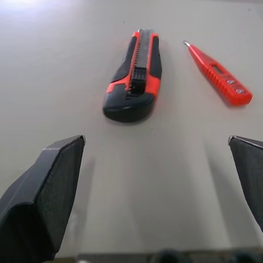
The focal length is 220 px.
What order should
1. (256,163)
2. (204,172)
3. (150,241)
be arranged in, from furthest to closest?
(204,172) → (150,241) → (256,163)

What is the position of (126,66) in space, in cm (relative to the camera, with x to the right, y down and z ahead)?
(-0.4, -5.4, 18.0)

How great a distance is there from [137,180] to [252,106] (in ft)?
0.362

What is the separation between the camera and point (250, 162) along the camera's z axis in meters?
0.083

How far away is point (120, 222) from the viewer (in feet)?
0.349

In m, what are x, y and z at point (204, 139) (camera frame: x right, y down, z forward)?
(0.048, 0.006, 0.143)

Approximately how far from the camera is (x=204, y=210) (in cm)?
11.0

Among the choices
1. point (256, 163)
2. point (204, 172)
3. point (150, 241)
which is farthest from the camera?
point (204, 172)

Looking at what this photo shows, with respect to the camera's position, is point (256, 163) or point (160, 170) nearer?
point (256, 163)

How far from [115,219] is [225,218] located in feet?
0.180

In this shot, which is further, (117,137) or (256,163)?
(117,137)

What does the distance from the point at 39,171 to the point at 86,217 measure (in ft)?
0.166

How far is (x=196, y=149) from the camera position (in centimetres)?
13.7

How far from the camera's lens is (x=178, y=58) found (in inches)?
8.23

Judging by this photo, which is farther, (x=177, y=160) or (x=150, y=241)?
(x=177, y=160)

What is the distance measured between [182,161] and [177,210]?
3.1cm

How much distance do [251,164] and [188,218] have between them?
44mm

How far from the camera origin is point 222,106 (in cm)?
16.7

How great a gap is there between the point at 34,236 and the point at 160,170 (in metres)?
0.078

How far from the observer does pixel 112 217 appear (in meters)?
0.108

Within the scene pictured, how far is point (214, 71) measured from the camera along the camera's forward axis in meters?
0.183

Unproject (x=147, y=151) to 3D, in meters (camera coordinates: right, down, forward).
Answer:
(0.010, 0.013, 0.136)

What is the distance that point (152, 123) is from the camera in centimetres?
15.4
